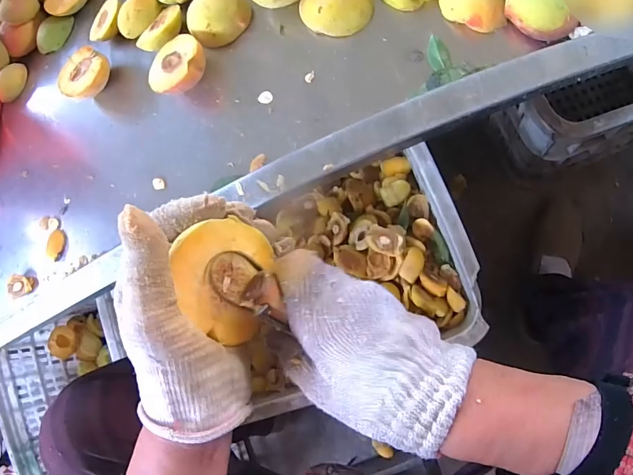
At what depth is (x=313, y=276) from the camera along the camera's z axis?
0.22 metres

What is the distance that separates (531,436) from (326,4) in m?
0.34

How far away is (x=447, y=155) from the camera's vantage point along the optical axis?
70.2 centimetres

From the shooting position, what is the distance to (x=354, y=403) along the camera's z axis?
20.8 cm

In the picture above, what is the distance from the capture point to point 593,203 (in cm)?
62.8

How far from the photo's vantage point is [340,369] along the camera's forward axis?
0.21 m

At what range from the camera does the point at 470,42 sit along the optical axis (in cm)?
33.1

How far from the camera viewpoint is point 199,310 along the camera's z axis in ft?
0.72

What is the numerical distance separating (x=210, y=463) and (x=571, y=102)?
78.3cm

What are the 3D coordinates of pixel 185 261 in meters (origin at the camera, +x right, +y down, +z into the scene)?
(-0.065, 0.011, 0.211)

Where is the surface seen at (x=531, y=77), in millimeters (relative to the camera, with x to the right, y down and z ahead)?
(150, -114, 264)

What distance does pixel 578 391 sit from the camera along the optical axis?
0.650ft

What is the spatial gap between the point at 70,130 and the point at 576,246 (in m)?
0.74

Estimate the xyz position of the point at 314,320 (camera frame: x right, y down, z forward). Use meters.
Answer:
(-0.001, 0.041, 0.213)

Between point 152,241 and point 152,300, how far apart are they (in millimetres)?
27

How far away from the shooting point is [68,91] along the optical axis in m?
0.39
